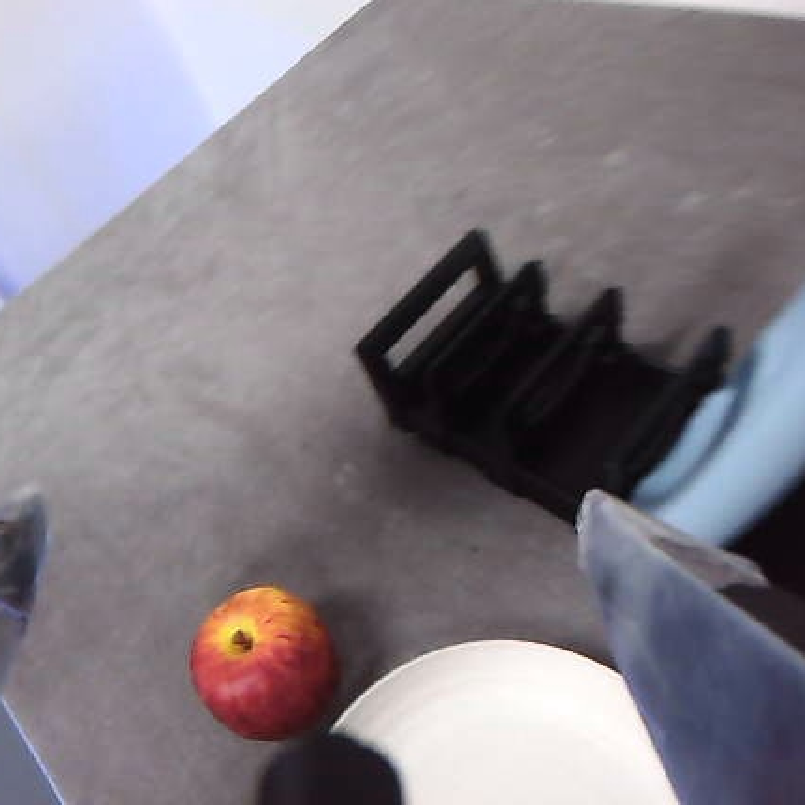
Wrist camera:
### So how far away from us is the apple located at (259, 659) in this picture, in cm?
41.6

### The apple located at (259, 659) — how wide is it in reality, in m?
0.077

